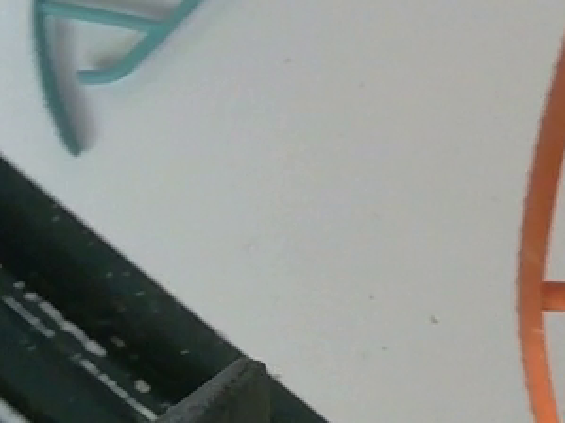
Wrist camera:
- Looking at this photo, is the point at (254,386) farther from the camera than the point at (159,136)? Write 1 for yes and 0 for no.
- 0
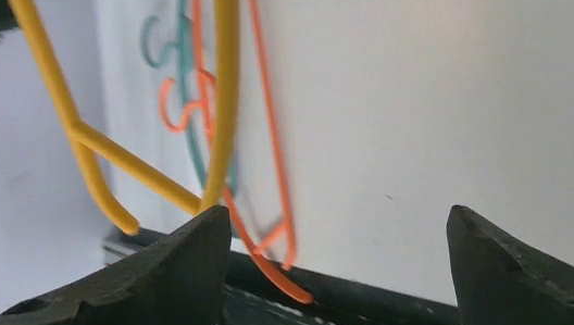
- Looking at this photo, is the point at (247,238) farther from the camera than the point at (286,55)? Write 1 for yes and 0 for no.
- 1
